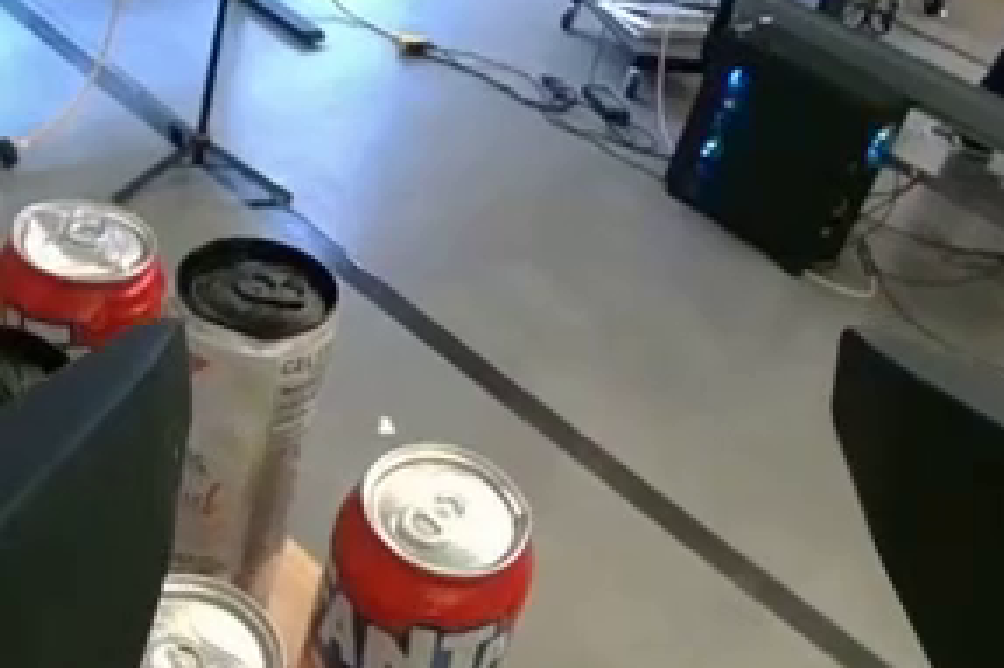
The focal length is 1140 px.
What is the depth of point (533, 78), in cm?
366.3
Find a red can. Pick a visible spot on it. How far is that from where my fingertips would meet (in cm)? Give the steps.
Where the fingertips would meet: pixel (544, 362), depth ≈ 10.9 cm
Red can: pixel (432, 568), depth ≈ 33.4 cm
Forward = object depth − fingertip depth = 33.4 − 10.9 = 22.5 cm
Right of the fingertips ≈ -1.1 cm
Down from the fingertips ≈ 9.9 cm
Straight-line distance = √(forward² + right² + down²) = √(22.5² + (-1.1)² + 9.9²) = 24.6 cm
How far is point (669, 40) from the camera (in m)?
3.815
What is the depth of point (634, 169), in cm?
327.7
